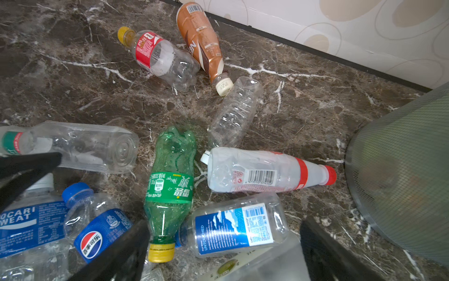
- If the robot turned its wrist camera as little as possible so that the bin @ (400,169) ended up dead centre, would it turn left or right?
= right
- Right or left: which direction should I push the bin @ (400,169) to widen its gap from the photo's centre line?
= right
